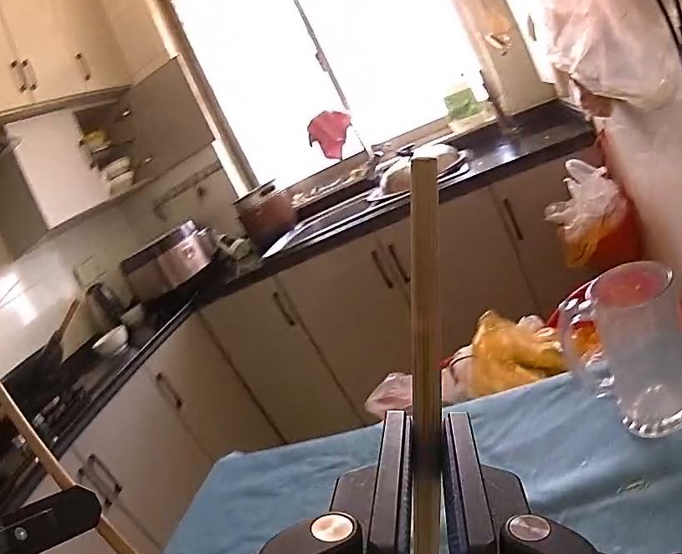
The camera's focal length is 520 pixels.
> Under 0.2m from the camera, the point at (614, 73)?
no
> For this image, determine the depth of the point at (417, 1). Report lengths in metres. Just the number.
1.78
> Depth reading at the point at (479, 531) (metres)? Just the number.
0.08
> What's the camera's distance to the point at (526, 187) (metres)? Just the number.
1.36
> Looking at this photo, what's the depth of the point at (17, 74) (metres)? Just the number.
1.49
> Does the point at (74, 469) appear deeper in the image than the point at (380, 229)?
no
